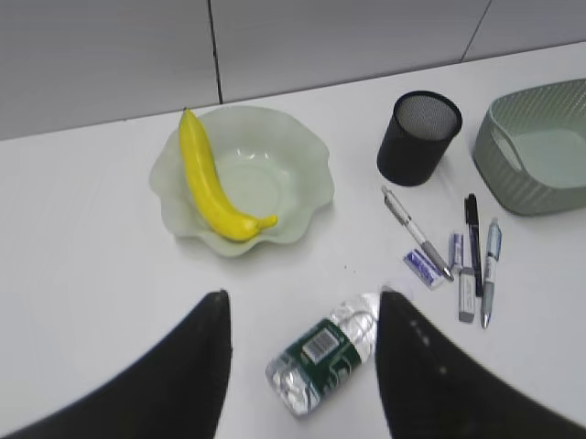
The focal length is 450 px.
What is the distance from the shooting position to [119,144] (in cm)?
60.8

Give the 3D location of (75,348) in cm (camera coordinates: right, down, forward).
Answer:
(-22.6, 15.3, 47.3)

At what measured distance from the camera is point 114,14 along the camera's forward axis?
1.603 ft

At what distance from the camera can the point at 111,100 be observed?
0.594m

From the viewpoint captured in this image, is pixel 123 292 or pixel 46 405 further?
pixel 123 292

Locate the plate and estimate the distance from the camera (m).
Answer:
(308,197), 0.553 m

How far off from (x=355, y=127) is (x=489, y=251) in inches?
9.54

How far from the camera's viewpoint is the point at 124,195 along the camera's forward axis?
1.865 feet

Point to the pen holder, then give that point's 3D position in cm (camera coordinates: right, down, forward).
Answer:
(419,138), at (14.6, -7.3, 51.9)

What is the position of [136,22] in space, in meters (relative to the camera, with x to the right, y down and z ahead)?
(-0.174, -0.200, 0.505)

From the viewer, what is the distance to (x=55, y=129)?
61.1 centimetres

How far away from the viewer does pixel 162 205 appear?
0.513m

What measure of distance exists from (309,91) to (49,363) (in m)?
0.478

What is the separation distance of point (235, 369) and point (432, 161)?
33.1 centimetres

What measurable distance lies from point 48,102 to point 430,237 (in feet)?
1.656

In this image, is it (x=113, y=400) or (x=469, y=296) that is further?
(x=469, y=296)

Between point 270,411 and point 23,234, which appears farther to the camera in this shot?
point 23,234

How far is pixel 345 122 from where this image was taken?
2.122 ft

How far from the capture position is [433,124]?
1.786ft
